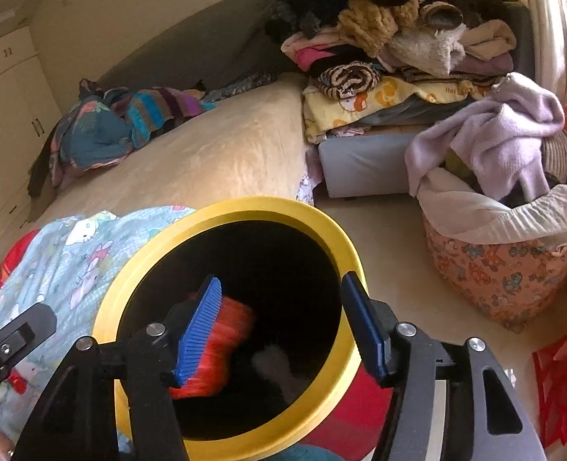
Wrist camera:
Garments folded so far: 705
Tell me the distance from the viewpoint to the spot at [415, 189].
Answer:
0.593m.
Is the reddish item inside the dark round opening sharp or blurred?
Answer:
It is blurred, while most of the room around it looks fairly sharp.
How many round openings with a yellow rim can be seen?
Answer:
Just one
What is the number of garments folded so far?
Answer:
705 garments
Estimate depth: the spot at [251, 160].
Answer:
0.561m.
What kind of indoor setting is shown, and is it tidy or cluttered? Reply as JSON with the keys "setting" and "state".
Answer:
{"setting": "room in a home", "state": "cluttered"}
Determine whether the floor at [380, 237] is located at a distance greater than 0.4m from the camera.
Answer:
Yes.
